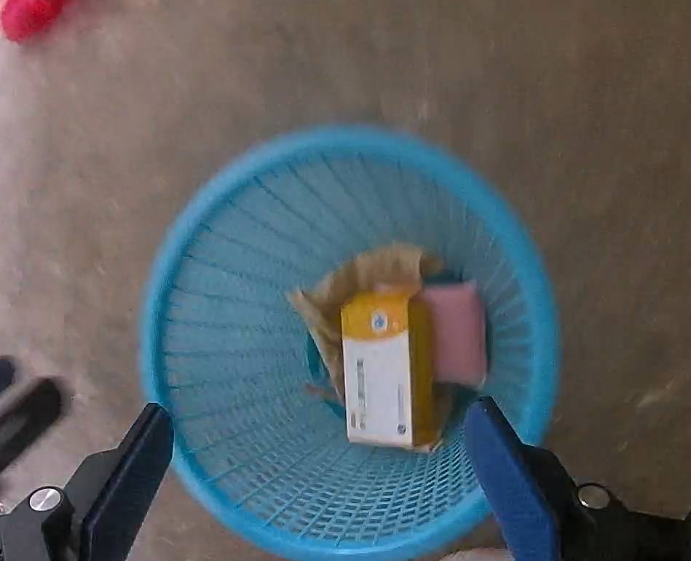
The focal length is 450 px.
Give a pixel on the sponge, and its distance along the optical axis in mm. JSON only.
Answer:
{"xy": [458, 334], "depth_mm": 349}

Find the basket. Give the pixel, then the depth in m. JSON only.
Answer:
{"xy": [247, 249], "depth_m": 0.312}

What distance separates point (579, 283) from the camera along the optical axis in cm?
38.8

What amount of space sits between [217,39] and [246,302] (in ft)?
1.479

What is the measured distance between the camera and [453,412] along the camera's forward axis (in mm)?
365

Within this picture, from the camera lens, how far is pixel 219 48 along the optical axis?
564 millimetres

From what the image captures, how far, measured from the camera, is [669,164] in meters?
0.370

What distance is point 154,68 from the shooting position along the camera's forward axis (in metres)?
0.603

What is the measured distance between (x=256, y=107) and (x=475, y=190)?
0.403 meters

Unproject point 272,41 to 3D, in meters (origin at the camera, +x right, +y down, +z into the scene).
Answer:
(-0.093, -0.321, 0.536)

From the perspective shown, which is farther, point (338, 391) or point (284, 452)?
point (338, 391)

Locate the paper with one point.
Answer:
(379,267)

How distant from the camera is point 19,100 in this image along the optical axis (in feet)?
2.456

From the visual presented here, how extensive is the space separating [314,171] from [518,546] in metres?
0.236

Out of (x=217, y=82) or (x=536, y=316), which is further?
(x=217, y=82)

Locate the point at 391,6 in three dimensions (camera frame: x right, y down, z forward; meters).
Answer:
(0.062, -0.345, 0.490)

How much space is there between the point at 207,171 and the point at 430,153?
394 millimetres

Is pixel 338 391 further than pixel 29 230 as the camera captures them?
No

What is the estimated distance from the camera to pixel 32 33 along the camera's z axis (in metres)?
0.774

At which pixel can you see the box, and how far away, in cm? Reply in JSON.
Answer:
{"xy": [385, 373], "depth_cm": 35.4}

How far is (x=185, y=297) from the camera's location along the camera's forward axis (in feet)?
0.944
